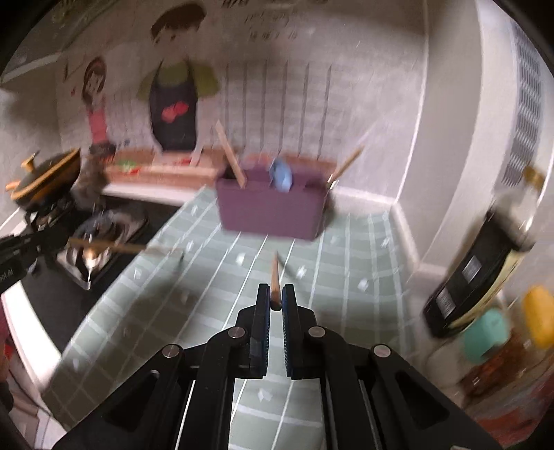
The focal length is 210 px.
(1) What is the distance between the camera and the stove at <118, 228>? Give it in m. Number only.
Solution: 0.376
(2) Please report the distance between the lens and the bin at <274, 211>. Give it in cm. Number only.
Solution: 35.3
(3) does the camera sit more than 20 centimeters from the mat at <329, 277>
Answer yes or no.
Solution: Yes
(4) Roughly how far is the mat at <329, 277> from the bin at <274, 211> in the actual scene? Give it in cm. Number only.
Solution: 14.0
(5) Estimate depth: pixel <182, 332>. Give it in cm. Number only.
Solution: 23.6
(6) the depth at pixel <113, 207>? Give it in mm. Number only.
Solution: 457
